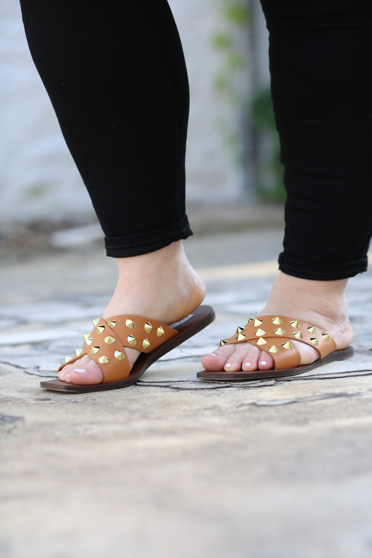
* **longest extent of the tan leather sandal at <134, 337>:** 23.2 centimetres
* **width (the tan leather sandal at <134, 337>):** 8.0 centimetres
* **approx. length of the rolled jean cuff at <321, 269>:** 11.2 centimetres
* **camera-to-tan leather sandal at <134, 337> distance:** 103.7 centimetres
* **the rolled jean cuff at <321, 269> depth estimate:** 107.8 centimetres
